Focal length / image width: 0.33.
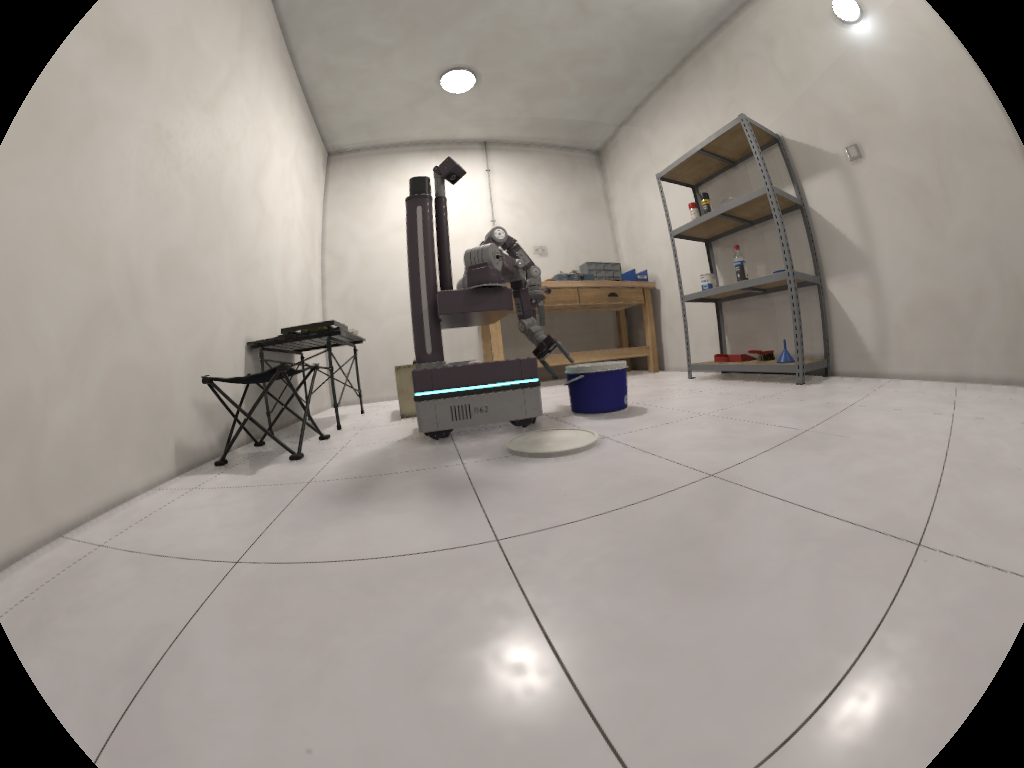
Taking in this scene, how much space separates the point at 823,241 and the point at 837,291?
11.53 inches

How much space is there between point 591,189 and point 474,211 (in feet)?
4.465

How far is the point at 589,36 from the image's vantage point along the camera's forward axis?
4.956ft

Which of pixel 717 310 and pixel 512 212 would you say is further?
pixel 512 212

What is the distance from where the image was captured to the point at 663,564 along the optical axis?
12.57 inches

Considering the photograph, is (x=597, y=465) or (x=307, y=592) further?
(x=597, y=465)

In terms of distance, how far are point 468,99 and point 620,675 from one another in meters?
3.443

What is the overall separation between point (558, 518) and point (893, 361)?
6.232 feet

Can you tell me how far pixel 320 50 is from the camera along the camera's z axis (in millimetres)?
1267

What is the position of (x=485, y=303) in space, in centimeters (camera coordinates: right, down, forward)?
(-8.7, -26.5, 109.6)

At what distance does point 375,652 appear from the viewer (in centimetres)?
22.1

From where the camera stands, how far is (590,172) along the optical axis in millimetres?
3262

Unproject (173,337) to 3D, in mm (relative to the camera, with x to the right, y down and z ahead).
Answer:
(-1193, -164, 766)

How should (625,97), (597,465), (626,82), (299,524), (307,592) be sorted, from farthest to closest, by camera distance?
(625,97) → (626,82) → (597,465) → (299,524) → (307,592)

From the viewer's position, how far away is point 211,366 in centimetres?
101.9

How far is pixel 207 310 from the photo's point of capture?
989mm

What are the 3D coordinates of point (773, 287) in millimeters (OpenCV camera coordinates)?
(1650, -609, 1645)

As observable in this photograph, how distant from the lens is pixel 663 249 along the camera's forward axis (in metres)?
2.654

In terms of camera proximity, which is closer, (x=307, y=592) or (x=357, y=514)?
(x=307, y=592)

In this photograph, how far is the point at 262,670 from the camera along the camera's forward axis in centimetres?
16.6

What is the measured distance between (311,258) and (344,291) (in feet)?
1.487

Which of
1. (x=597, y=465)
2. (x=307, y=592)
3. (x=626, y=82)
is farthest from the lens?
(x=626, y=82)

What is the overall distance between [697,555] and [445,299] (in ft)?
3.220
